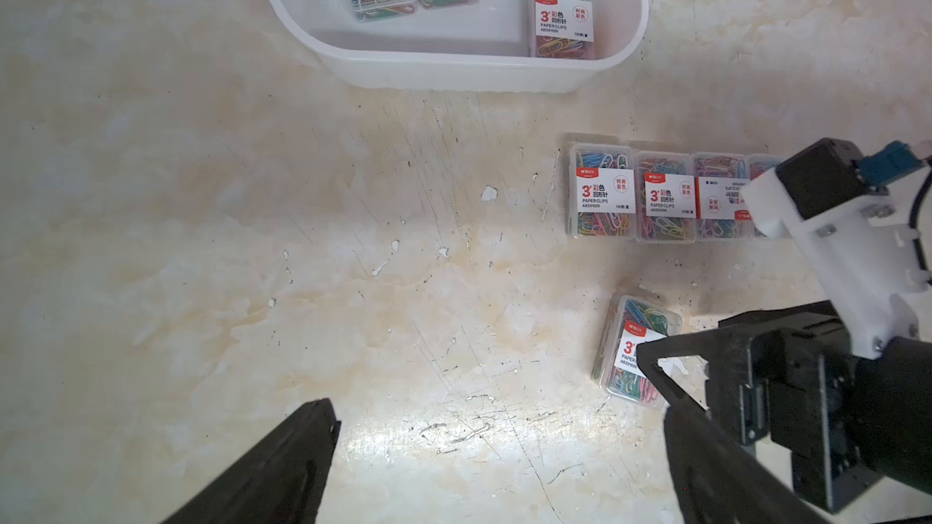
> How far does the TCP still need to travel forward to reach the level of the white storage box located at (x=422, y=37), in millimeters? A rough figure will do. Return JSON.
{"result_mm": 249}
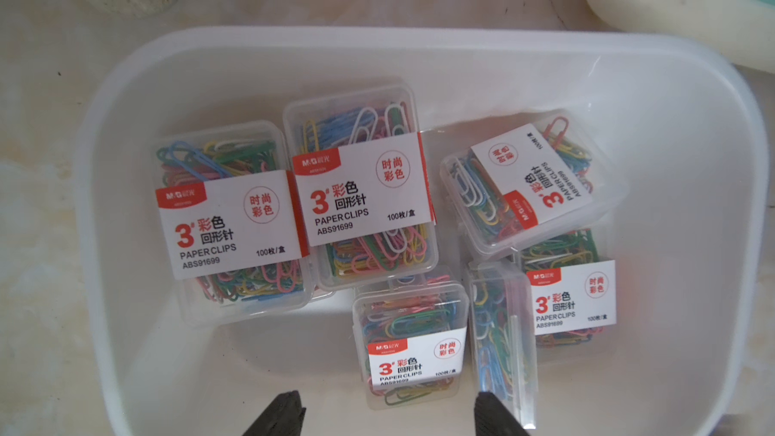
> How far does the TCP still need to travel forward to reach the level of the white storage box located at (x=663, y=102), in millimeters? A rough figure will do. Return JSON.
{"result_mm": 67}
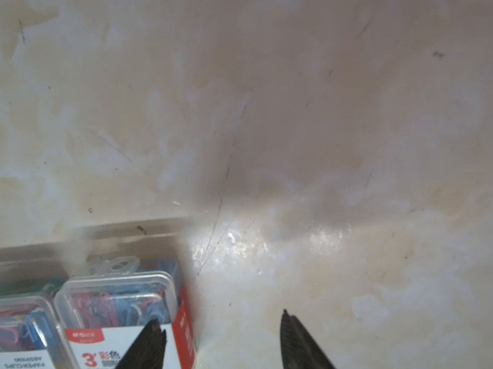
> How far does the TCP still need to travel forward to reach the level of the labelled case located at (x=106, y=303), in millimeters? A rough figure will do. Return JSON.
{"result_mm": 16}
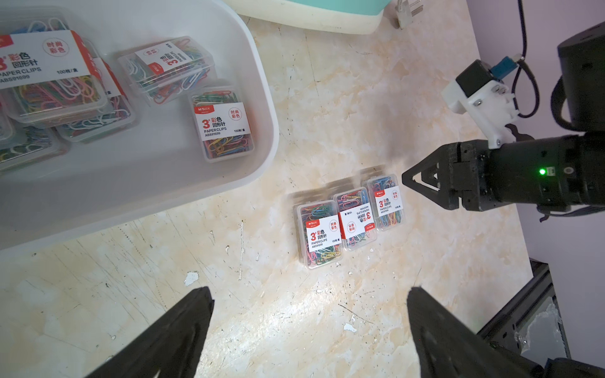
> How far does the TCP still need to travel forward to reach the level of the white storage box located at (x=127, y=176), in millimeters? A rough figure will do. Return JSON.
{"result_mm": 113}
